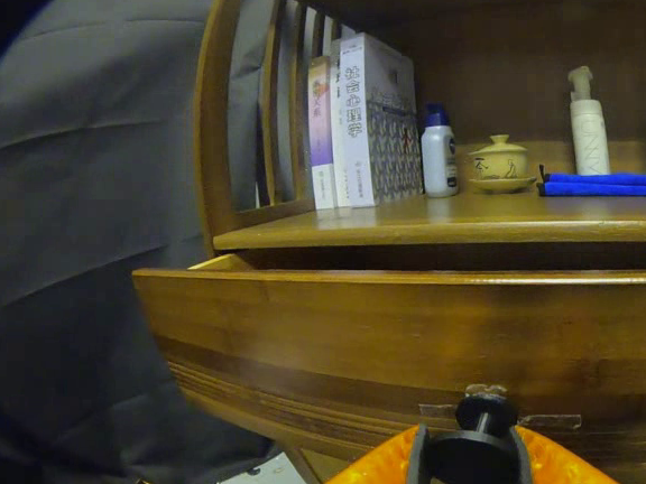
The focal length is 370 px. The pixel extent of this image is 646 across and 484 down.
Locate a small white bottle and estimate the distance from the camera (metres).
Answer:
(439,152), 0.430 metres

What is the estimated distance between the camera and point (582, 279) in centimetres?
10.6

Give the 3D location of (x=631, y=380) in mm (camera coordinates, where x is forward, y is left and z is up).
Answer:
(99, -120, -65)

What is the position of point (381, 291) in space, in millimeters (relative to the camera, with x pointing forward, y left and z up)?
(154, -25, -24)

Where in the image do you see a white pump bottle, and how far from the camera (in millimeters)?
[588, 128], 355 millimeters

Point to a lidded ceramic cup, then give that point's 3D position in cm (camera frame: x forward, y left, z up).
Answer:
[499, 164], at (39.3, -20.2, 11.2)

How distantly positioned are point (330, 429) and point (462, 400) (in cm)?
9.3

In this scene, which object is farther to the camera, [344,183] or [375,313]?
[344,183]

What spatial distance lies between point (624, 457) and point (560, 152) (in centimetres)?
49.5

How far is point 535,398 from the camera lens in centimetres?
12.4

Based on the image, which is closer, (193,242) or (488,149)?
(488,149)

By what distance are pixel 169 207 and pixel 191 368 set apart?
0.732 m

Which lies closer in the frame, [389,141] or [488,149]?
[488,149]

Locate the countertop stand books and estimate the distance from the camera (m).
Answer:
(360, 122), 0.408 m

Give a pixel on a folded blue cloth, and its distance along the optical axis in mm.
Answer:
(603, 185), 293 mm

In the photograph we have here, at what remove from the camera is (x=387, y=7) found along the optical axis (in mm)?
488

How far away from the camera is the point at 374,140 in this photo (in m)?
0.419

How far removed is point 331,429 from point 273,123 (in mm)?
372

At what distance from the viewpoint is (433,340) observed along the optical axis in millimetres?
146

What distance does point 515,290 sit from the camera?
121 mm

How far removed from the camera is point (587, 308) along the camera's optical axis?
10.6cm

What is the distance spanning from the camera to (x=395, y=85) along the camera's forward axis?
467 mm
